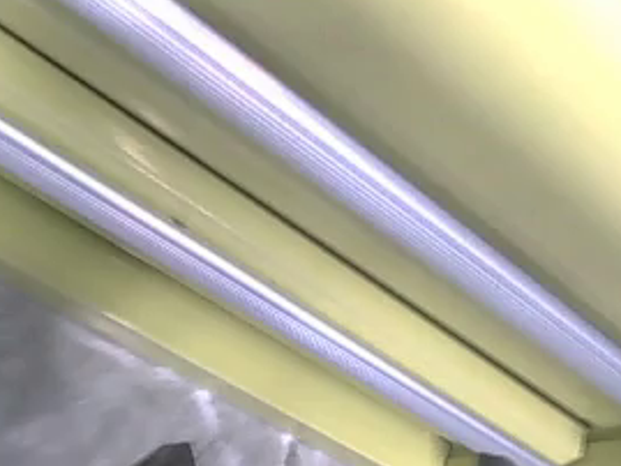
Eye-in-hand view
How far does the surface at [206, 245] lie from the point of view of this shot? 8.7 in
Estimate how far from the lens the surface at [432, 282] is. 8.2 in
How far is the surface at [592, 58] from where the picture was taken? 4.8 in
